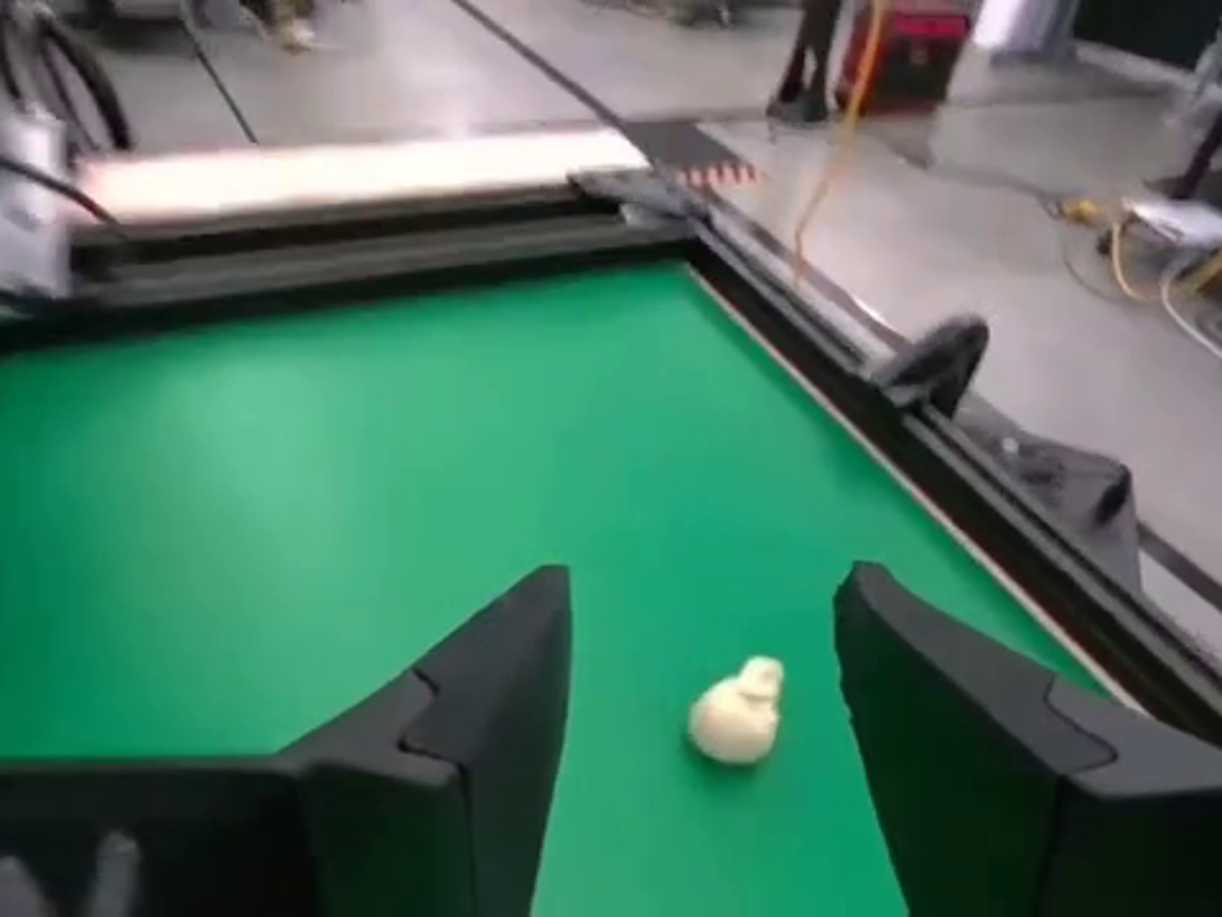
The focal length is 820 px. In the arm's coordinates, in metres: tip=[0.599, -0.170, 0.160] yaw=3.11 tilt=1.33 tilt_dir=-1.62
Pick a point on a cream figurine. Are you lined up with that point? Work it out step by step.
Cream figurine: at (737, 719)
Going straight down, the gripper lands: below the image
Error right in the image ≈ 0.028 m
Error up in the image ≈ 0.065 m
Image right, in the arm's axes = (cos(yaw), sin(yaw)) = (cos(3.11), sin(3.11)) = (-1.000, 0.032)
Image up, in the arm's axes = (-sin(yaw), cos(yaw)) = (-0.032, -1.000)
Move = error right * image right + error up * image up = 0.028 * (-1.000, 0.032) + 0.065 * (-0.032, -1.000) = (-0.030, -0.064) m
Goal = tip + move = (0.599, -0.170) + (-0.030, -0.064) = (0.569, -0.234) m
Length of the move = sqrt((-0.030)^2 + (-0.064)^2) = 0.071 m
Lined up (within 0.02 m)? 0.071 >= 0.02, so no
